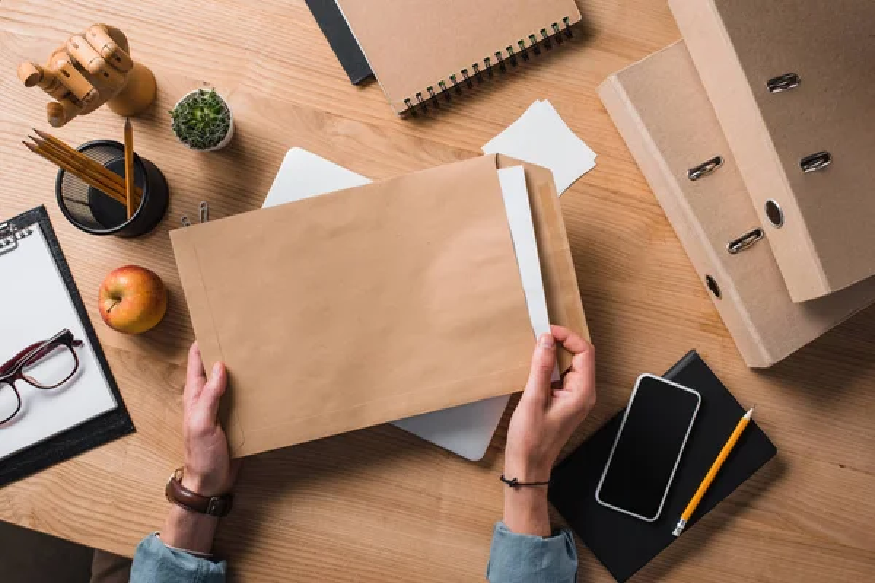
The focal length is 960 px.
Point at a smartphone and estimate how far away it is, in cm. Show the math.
Position in the image: (648, 448)
Opposite edges: (624, 513), (673, 382)
Size in the image = sqrt((673 - 624)**2 + (513 - 382)**2) = 140 px
Real size ~ 13.3 cm
Depth = focal length * real size / size in the image = 960 * 13.3 / 140 = 91.2 cm
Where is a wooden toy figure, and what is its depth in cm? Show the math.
Position in the image: (91, 76)
Opposite edges: (21, 79), (152, 75)
Size in the image = sqrt((152 - 21)**2 + (79 - 75)**2) = 131 px
Real size ~ 11.0 cm
Depth = focal length * real size / size in the image = 960 * 11.0 / 131 = 80.6 cm
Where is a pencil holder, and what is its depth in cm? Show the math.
Position in the image: (107, 207)
Opposite edges: (56, 190), (168, 200)
Size in the image = sqrt((168 - 56)**2 + (200 - 190)**2) = 112 px
Real size ~ 10.5 cm
Depth = focal length * real size / size in the image = 960 * 10.5 / 112 = 90.0 cm
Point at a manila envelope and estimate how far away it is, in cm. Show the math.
Position in the image: (372, 302)
Opposite edges: (200, 346), (568, 252)
Size in the image = sqrt((568 - 200)**2 + (346 - 252)**2) = 380 px
Real size ~ 34.1 cm
Depth = focal length * real size / size in the image = 960 * 34.1 / 380 = 86.1 cm
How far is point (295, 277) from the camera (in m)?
0.866
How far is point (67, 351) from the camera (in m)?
0.929
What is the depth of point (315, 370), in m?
0.868
